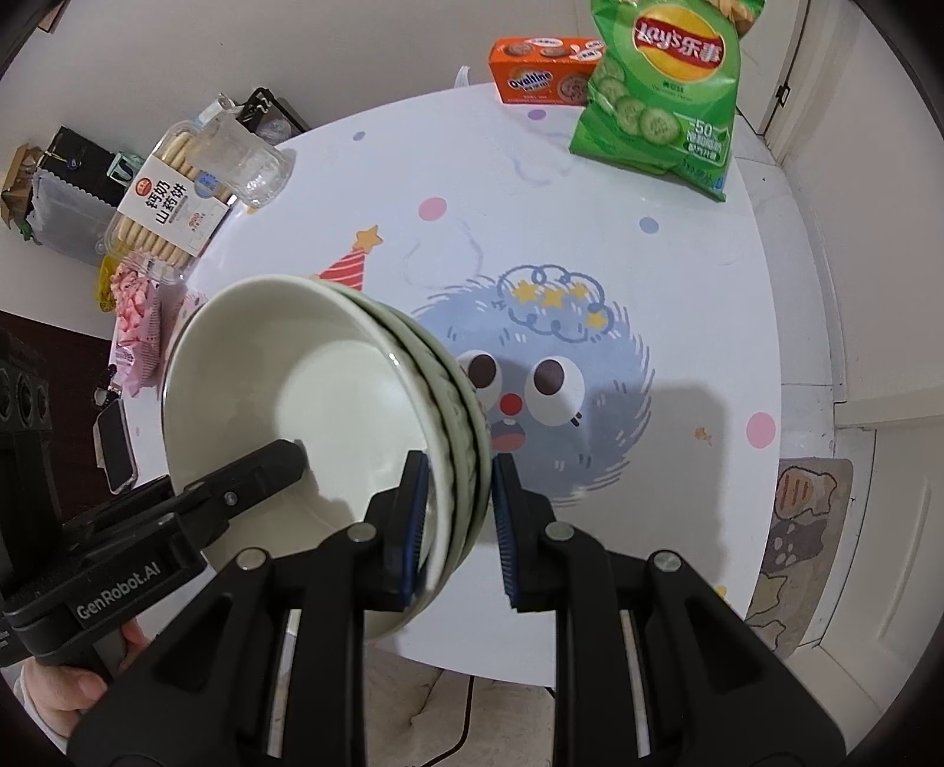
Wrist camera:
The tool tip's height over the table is 11 cm.
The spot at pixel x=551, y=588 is 16 cm above the table.
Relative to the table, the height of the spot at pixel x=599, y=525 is 0 cm.
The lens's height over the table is 24 cm.
